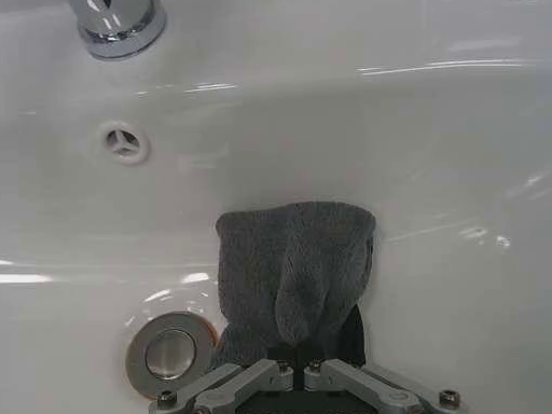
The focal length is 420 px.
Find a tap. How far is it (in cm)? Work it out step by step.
Location: (118, 19)
Endpoints: (78, 28), (164, 28)
Span in pixels = 164 − 78 = 86 px
True span ≈ 4.4 cm
Distance from the camera = focal length × true span / span in pixels = 420 × 4.4 / 86 = 21.5 cm
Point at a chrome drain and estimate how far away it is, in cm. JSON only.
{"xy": [167, 355], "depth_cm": 26.4}
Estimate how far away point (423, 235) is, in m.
0.248
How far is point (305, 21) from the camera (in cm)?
21.3
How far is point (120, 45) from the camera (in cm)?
21.6
